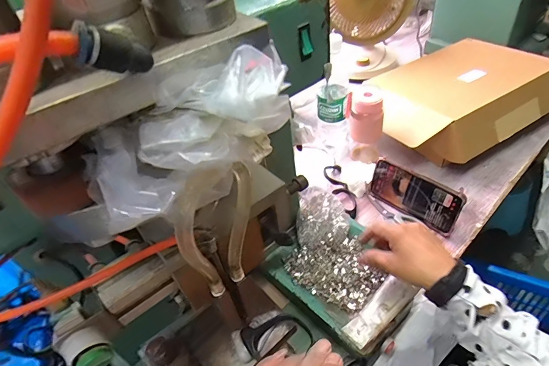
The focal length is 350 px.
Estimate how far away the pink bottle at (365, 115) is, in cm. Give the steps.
Edges: (368, 85), (362, 143)
Real size across the line of sight ~ 11.5 cm
Apparent size = sqrt((368 - 362)**2 + (143 - 85)**2) = 58 px
Distance = focal length * real size / apparent size = 350 * 11.5 / 58 = 69.4 cm
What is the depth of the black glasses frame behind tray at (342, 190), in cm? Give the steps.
Edges: (327, 166), (355, 218)
Real size across the line of sight ~ 11.5 cm
Apparent size = sqrt((355 - 327)**2 + (218 - 166)**2) = 59 px
Distance = focal length * real size / apparent size = 350 * 11.5 / 59 = 68.2 cm
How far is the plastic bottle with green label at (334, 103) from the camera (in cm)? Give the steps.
Edges: (333, 83), (332, 123)
Real size across the line of sight ~ 8.4 cm
Apparent size = sqrt((333 - 332)**2 + (123 - 83)**2) = 40 px
Distance = focal length * real size / apparent size = 350 * 8.4 / 40 = 73.5 cm
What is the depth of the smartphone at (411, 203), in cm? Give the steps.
Edges: (373, 173), (458, 217)
Real size across the line of sight ~ 16.8 cm
Apparent size = sqrt((458 - 373)**2 + (217 - 173)**2) = 96 px
Distance = focal length * real size / apparent size = 350 * 16.8 / 96 = 61.2 cm
